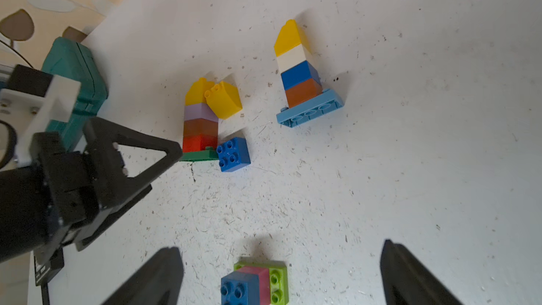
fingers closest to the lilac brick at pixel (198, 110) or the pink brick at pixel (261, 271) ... pink brick
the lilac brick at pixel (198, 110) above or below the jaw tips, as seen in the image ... above
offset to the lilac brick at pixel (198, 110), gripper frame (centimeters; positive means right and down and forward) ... -10, 4, 23
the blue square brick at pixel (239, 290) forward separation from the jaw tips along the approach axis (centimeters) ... 8
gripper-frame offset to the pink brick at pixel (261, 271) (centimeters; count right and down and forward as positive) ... -2, 15, 10
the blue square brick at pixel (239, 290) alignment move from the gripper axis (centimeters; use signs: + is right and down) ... -3, 14
